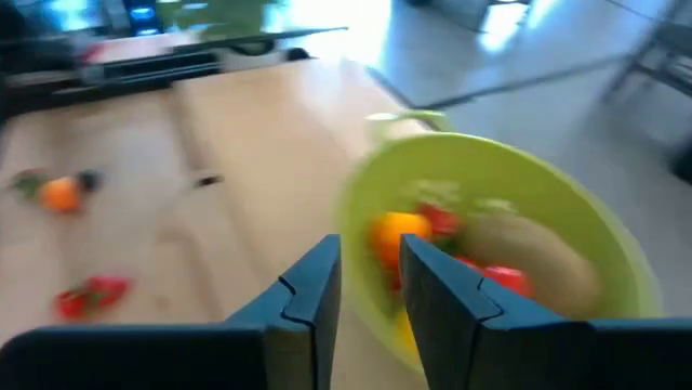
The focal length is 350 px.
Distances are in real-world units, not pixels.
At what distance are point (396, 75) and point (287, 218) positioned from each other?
2.325m

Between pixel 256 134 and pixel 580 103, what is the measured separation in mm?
2780

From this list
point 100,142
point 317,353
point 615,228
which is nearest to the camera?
point 317,353

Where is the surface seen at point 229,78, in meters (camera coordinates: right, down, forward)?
(-0.113, -0.115, 0.351)

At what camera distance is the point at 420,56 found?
2595 millimetres

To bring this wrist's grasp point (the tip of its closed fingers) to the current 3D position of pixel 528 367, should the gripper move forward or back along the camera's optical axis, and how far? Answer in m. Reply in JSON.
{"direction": "back", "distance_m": 0.061}

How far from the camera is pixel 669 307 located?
1.421 meters

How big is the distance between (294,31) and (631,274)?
39.7 cm

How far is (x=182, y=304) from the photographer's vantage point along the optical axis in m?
0.343

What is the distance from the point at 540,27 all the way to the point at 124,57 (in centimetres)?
366.9

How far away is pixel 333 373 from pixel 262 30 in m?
0.390

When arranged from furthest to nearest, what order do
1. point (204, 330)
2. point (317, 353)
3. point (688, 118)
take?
point (688, 118), point (317, 353), point (204, 330)

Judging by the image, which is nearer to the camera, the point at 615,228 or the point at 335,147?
the point at 615,228

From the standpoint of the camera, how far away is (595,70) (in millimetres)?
2757

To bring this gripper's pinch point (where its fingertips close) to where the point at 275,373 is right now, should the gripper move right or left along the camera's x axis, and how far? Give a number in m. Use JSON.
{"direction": "left", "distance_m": 0.017}

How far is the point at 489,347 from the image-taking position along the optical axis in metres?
0.058

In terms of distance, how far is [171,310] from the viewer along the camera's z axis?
1.109 ft

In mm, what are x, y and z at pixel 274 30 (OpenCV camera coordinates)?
(-85, -201, 434)

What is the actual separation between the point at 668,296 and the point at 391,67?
6.332 feet

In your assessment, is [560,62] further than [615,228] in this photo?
Yes

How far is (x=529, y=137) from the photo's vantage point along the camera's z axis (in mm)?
2091

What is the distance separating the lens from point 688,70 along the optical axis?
7.335 ft

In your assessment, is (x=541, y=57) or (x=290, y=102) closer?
(x=290, y=102)

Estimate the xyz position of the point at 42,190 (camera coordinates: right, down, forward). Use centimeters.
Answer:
(-33.4, -0.3, 38.7)

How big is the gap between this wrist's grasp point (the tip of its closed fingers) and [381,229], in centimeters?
9.5

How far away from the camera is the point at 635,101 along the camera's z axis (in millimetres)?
2510

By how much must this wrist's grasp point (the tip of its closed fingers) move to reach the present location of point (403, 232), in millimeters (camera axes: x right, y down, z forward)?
(24, 3, 88)
